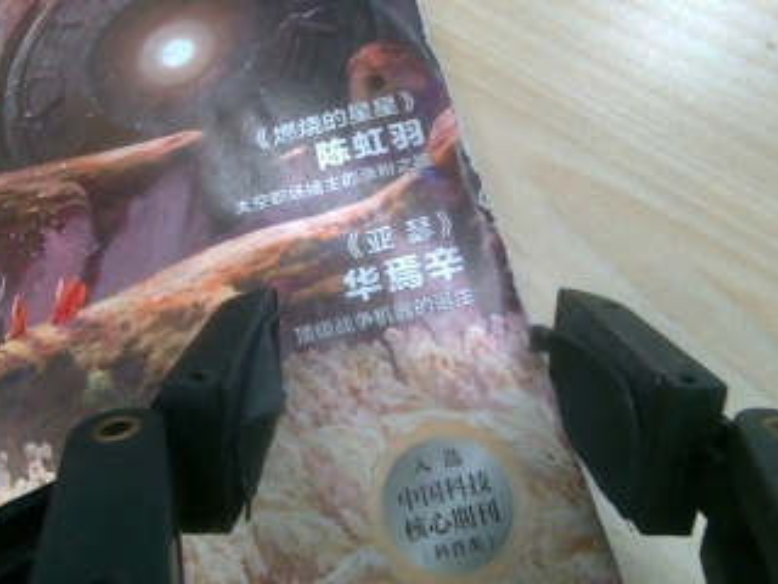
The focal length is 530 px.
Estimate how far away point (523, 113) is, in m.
0.136
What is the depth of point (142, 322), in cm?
11.6
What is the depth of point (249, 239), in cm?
12.1
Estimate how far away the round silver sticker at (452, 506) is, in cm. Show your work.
True size ≈ 2.3 cm
Edge pixels: (382, 506), (514, 506)
Size in pixels = 514 − 382 = 132 px
Depth = focal length × true size / size in pixels = 530 × 2.3 / 132 = 9.2 cm
